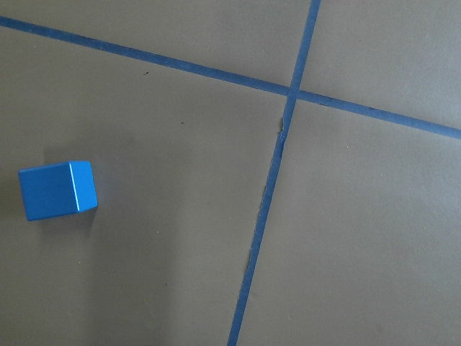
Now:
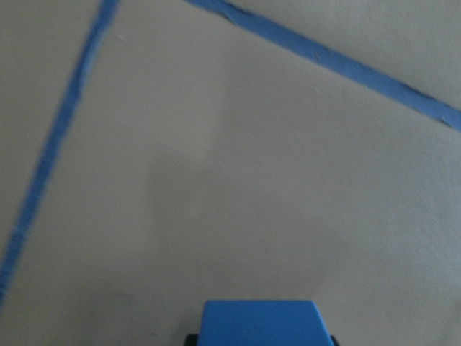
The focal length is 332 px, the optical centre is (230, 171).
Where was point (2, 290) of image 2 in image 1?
out of view
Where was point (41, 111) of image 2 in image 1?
out of view
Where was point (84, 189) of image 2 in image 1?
out of view
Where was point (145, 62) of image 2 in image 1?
out of view
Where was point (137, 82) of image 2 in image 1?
out of view
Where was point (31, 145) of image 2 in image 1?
out of view
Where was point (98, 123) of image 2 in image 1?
out of view
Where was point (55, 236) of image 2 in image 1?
out of view
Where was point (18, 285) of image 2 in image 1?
out of view
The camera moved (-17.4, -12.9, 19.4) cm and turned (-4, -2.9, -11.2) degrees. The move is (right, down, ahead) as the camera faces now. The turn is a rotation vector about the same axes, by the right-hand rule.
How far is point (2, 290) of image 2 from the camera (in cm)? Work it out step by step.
In image 1: out of view, so can't triangulate
Estimated depth: about 17.7 cm
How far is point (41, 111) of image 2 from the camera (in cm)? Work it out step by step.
In image 1: out of view, so can't triangulate
Estimated depth: about 16.6 cm
